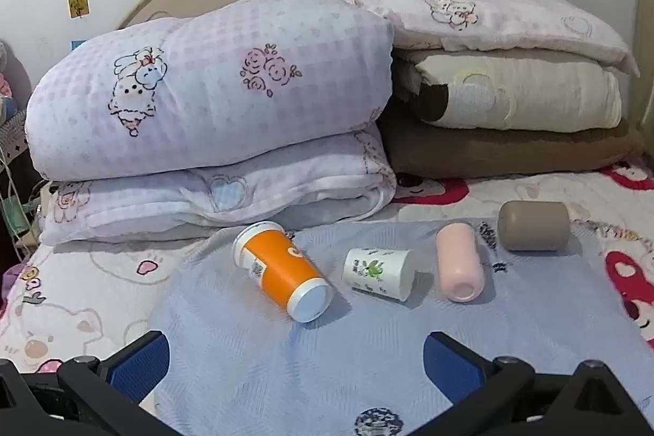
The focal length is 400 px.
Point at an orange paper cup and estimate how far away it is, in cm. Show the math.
Pixel: (265, 251)
Edge pixels: (243, 230), (324, 311)
Size in pixels = sqrt((324 - 243)**2 + (311 - 230)**2) = 115 px
Real size ~ 15.3 cm
Distance from the camera = focal length * real size / size in pixels = 400 * 15.3 / 115 = 53.2 cm
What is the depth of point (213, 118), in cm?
55.5
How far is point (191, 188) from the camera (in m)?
0.648
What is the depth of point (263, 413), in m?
0.398
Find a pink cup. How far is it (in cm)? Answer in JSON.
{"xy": [460, 270], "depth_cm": 46.3}
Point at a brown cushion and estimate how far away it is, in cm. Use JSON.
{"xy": [421, 150], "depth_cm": 70.7}
